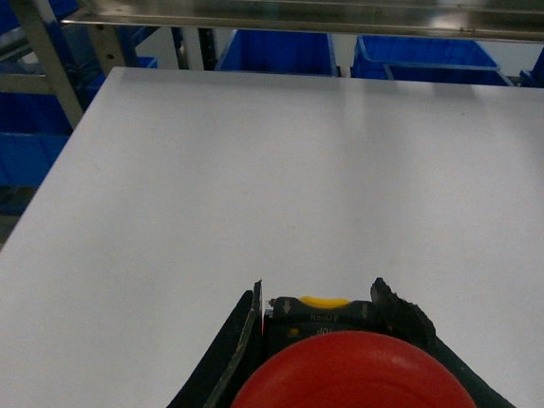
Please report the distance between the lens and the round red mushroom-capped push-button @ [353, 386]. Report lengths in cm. 5.9cm
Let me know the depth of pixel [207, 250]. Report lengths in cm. 35.3cm
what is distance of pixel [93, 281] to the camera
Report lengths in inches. 13.1in
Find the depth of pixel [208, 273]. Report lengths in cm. 33.7cm
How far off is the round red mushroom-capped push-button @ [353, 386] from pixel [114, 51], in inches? 27.5in
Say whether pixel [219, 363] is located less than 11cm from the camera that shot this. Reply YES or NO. YES
